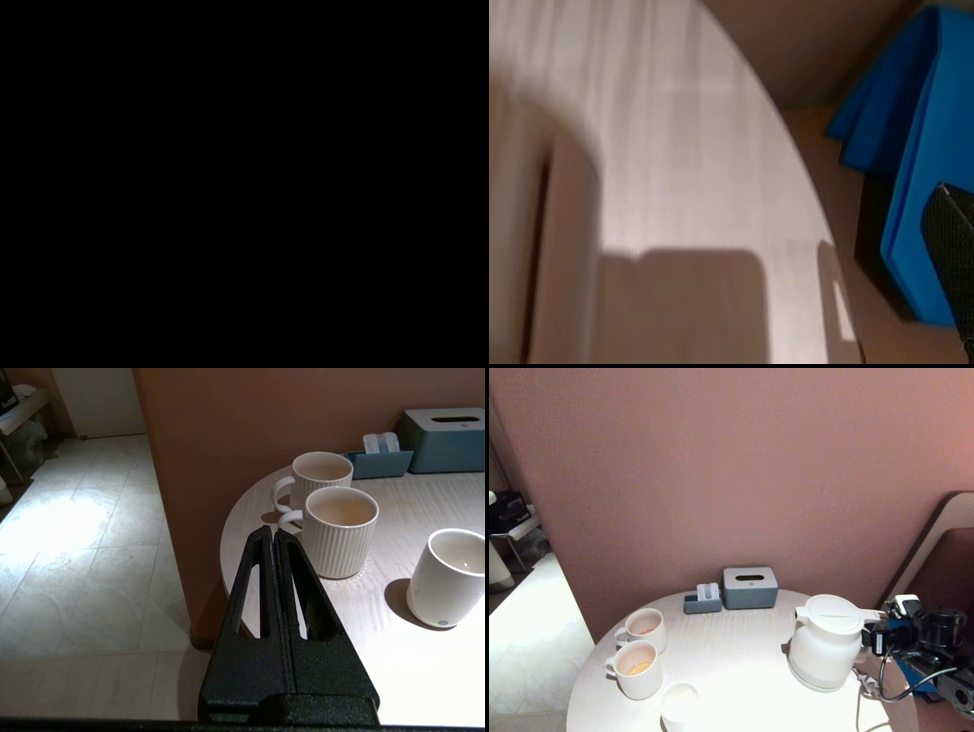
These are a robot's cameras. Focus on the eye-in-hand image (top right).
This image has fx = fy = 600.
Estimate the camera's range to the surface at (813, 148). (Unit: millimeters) 611 millimeters
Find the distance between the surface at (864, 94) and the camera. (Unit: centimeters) 58 centimeters
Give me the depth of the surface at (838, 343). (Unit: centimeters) 22 centimeters
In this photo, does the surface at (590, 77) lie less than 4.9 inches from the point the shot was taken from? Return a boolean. false
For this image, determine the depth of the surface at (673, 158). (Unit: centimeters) 23 centimeters
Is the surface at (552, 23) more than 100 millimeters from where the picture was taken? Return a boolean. true
